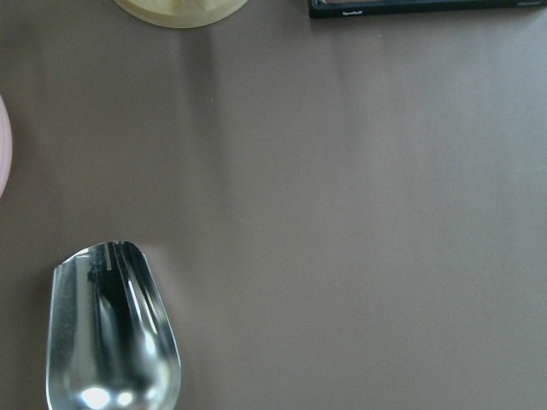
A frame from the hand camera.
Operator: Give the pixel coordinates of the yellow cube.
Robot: I'd need a view that shows the yellow cube, and this one doesn't.
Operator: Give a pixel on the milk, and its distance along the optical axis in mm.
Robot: I can't see the milk here.
Operator: Find the metal scoop. Give the pixel, then the depth in mm.
Robot: (111, 342), 291 mm
